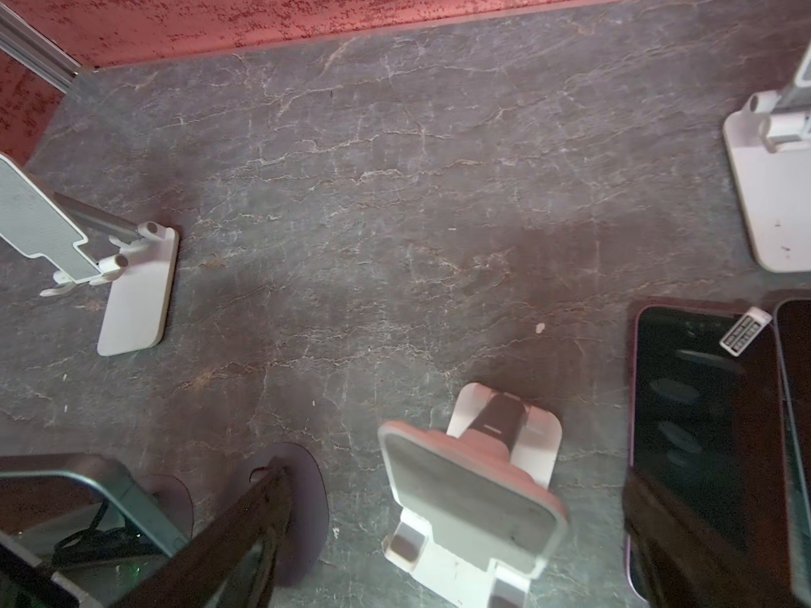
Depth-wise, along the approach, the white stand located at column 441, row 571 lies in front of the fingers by 5 centimetres.
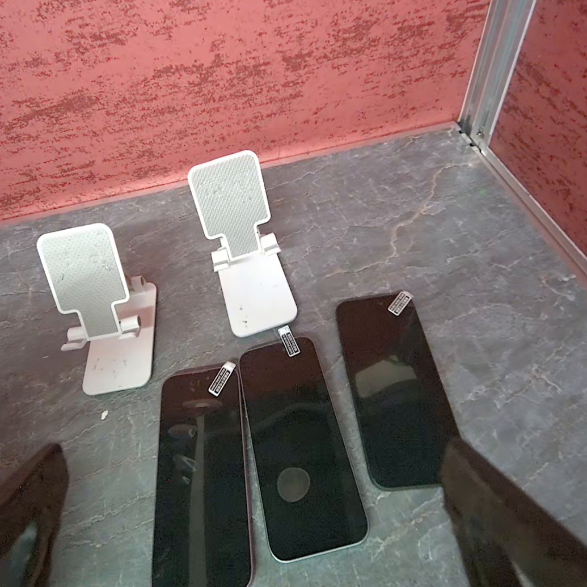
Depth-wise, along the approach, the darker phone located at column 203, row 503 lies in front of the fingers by 11 centimetres.
